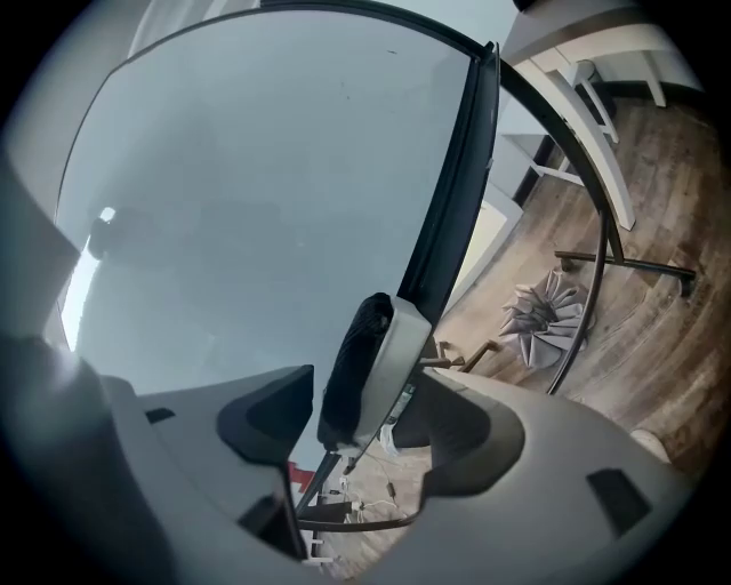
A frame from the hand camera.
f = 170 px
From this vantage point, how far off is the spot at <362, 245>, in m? Approx. 0.128 metres
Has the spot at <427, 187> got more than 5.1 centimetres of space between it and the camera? Yes
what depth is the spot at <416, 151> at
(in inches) Approx. 4.6 inches
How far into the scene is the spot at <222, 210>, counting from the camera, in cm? Approx. 10.8 centimetres
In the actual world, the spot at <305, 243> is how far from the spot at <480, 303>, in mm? Approx. 1150 millimetres
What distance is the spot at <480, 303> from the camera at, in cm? Approx. 97.1 centimetres
